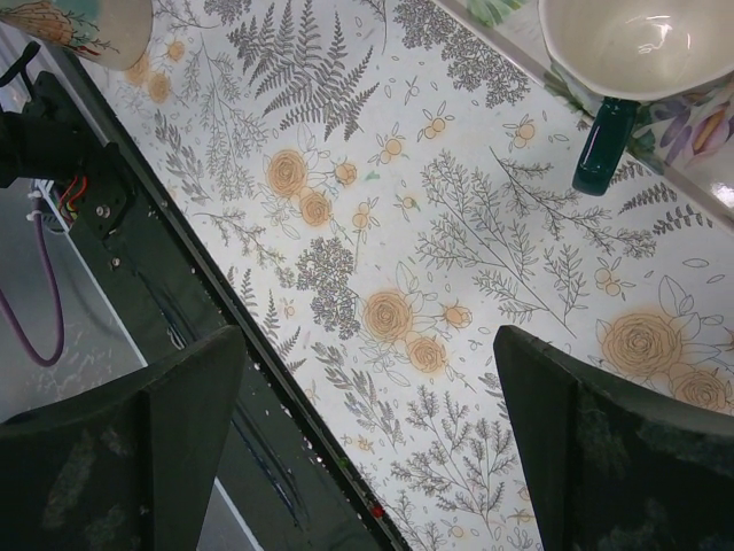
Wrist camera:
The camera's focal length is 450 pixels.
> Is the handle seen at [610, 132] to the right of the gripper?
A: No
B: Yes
B: Yes
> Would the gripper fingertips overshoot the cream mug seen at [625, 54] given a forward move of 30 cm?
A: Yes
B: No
A: Yes
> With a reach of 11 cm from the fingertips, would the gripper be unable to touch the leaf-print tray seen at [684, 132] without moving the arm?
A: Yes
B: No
A: Yes
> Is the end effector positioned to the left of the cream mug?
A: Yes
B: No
A: Yes
